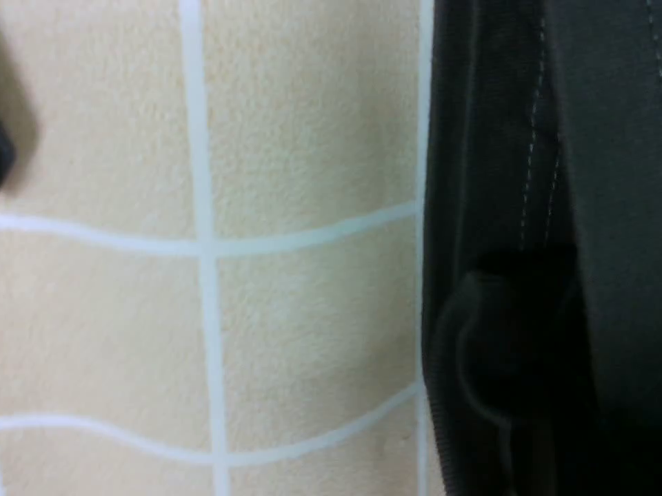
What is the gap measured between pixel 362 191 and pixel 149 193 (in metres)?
0.04

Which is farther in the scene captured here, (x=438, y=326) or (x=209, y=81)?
(x=438, y=326)

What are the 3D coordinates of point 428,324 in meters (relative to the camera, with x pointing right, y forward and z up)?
(0.019, 0.123, -0.015)

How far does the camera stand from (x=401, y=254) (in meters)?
0.12

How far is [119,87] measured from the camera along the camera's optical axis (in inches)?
3.79

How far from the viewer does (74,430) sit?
11.5 centimetres

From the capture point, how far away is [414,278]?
118mm

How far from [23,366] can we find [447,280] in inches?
3.06

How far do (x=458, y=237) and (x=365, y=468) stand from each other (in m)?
0.05

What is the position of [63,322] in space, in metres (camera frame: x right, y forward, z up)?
(-0.046, 0.109, -0.013)

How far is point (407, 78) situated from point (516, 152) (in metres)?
0.03

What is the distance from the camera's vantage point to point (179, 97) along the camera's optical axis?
0.10 m

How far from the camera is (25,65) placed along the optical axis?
0.09 meters

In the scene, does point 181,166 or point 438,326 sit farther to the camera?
point 438,326

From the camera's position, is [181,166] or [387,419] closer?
[181,166]

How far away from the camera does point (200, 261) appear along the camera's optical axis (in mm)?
108

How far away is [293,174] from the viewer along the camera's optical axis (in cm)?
10.7

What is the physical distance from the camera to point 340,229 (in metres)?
0.11

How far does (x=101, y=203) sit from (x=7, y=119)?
0.02m

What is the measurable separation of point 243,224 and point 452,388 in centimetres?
5.3

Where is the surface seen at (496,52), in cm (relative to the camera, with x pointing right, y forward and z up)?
(2.9, 11.0, 3.5)
